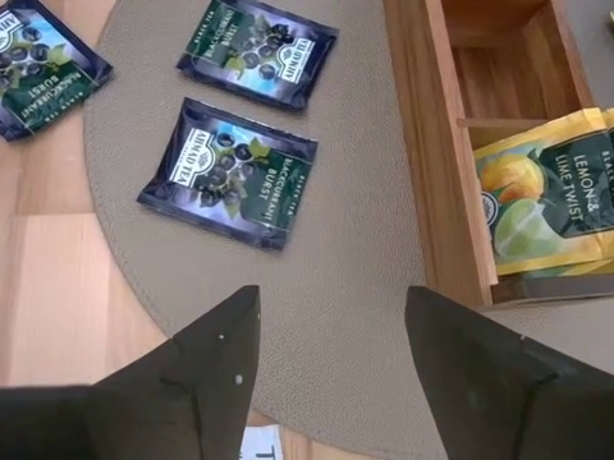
Relative to where the hand is now, is the dark Blackcurrant Burst tea packet at (228, 185) left or right?
Hmm, left.
Robot, how far are your fingertips from the yellow-green tea packet at (557, 216), in centimeters?
About 12.6 centimeters from the yellow-green tea packet at (557, 216).
Quick check: fingertips to the dark Blackcurrant Burst tea packet at (228, 185), along the approach axis, how far, in centimeters?
11.1 centimeters forward.
What is the up/down distance the TCP must travel in the tool frame to align with the dark Blackcurrant Burst tea packet at (228, 185), in centimeters?
Estimate: 0.3 centimeters up.
